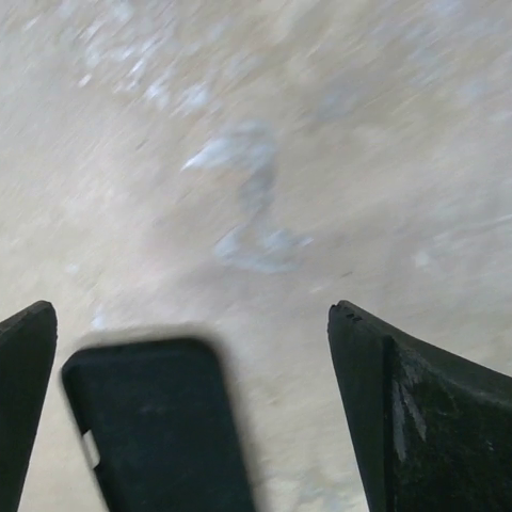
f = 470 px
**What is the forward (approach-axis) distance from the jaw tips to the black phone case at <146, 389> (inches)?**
0.2 in more.

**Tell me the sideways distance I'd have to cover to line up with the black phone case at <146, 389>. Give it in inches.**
0.8 in to the left to line up with the black phone case at <146, 389>.

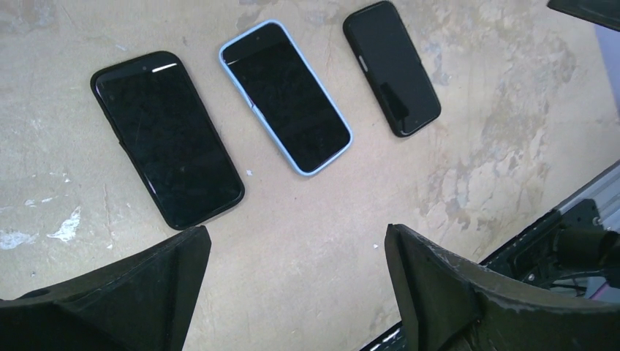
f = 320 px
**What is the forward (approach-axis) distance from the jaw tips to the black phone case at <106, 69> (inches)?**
6.1 in more.

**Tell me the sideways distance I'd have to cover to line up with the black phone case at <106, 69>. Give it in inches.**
6.4 in to the left to line up with the black phone case at <106, 69>.

